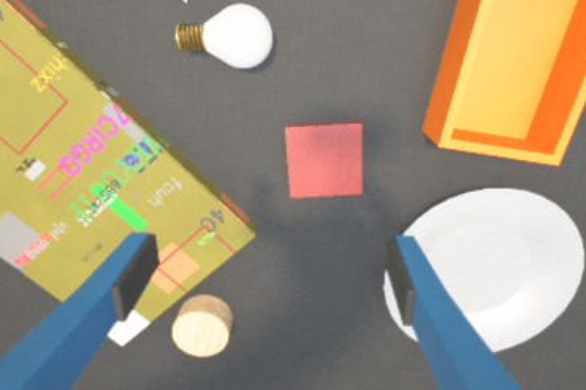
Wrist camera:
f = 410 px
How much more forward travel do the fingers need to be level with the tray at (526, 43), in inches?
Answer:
approx. 7 inches
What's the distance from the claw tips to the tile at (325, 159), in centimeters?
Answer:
approx. 18 centimeters
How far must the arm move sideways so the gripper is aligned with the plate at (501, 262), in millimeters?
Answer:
right 167 millimeters
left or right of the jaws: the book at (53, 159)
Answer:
left
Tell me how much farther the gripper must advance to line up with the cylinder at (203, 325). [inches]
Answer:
approx. 6 inches
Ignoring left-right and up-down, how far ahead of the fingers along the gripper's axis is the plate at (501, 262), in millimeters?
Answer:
approx. 182 millimeters
